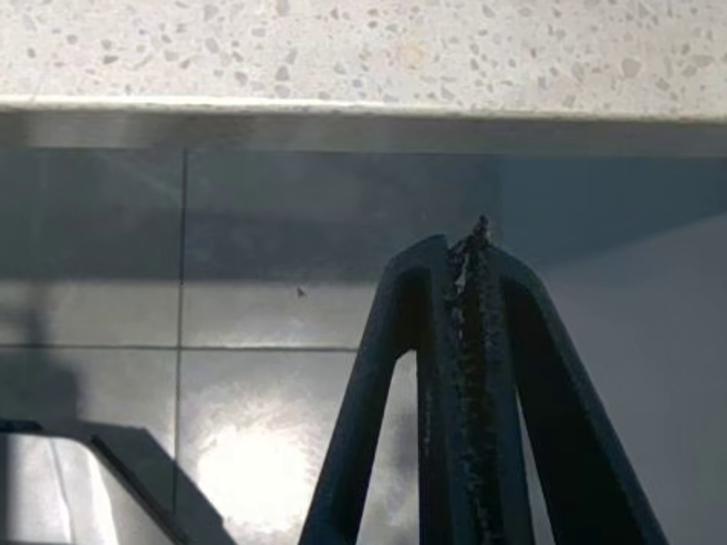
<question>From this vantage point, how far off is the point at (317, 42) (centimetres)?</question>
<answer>26.9 centimetres</answer>
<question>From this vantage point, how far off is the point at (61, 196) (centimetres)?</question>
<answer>118.4 centimetres</answer>
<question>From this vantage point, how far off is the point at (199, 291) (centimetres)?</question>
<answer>116.9 centimetres</answer>
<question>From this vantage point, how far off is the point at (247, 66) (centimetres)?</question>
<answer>26.7 centimetres</answer>
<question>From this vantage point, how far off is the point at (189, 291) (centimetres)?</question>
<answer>116.9 centimetres</answer>
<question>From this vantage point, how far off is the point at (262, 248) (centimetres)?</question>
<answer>118.1 centimetres</answer>
